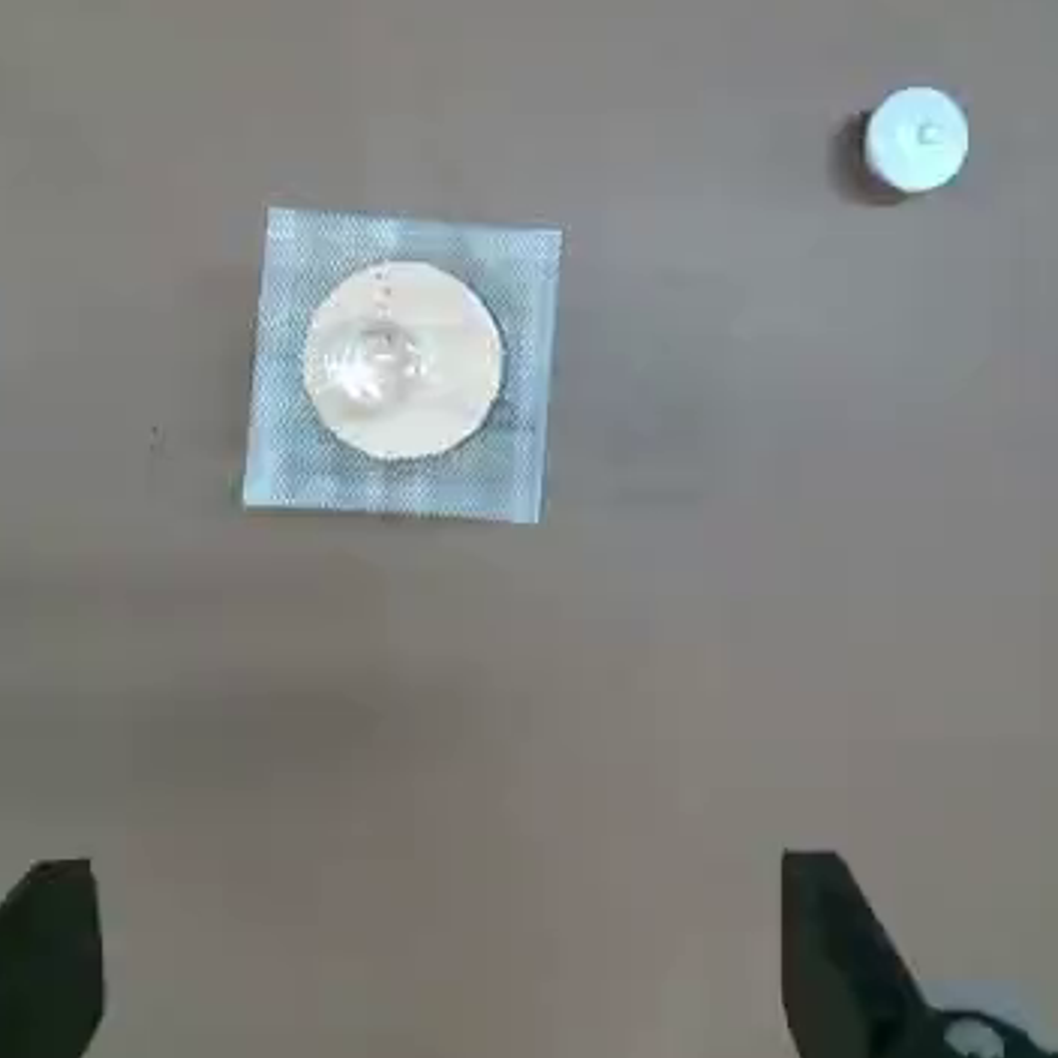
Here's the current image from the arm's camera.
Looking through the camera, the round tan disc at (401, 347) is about 48.9 centimetres away.
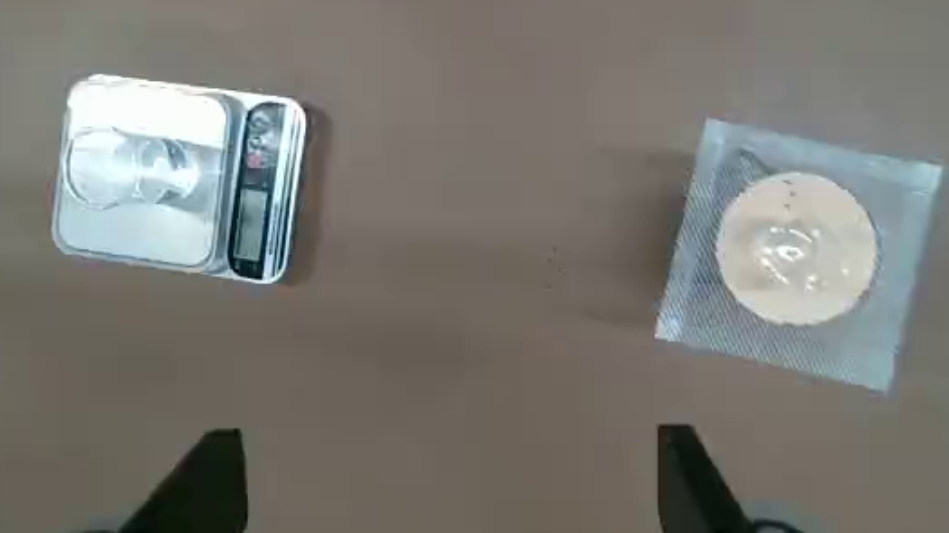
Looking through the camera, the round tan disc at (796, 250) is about 37.7 centimetres away.
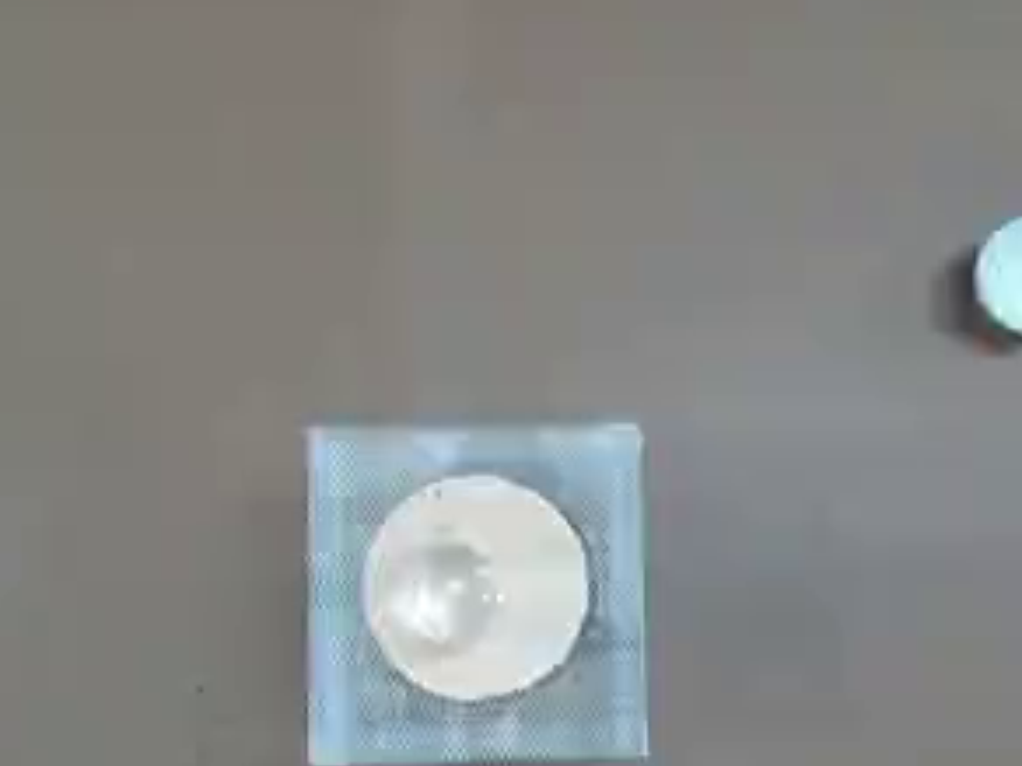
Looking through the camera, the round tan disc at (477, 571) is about 49.8 centimetres away.
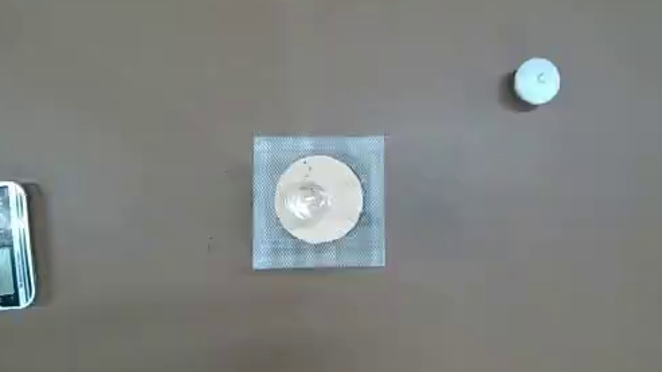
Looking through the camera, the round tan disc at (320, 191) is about 49.1 centimetres away.
